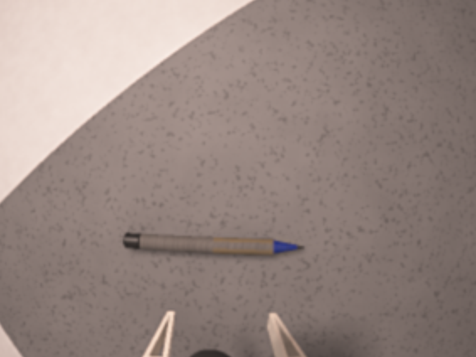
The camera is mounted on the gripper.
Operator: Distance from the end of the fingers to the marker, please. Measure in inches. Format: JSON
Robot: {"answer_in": 4.4}
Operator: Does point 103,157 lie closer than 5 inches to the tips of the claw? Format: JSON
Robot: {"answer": false}
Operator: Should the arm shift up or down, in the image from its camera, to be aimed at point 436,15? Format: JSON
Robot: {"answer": "up"}
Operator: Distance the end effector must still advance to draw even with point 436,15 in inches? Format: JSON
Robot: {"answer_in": 5.2}
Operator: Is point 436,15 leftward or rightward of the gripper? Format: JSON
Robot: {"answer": "right"}
